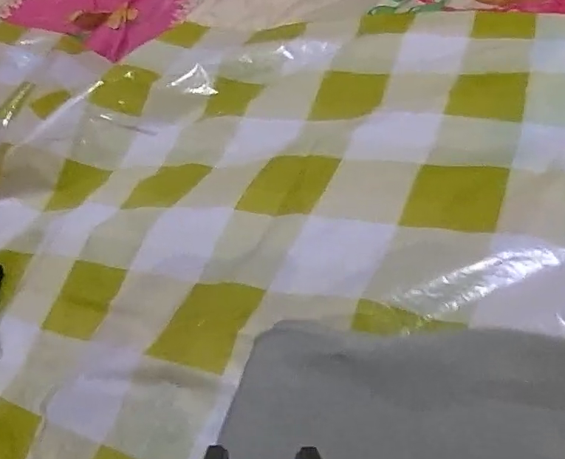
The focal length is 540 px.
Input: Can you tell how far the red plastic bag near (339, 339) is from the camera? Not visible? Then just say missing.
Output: missing
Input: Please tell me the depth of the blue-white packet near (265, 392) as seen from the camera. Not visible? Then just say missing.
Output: missing
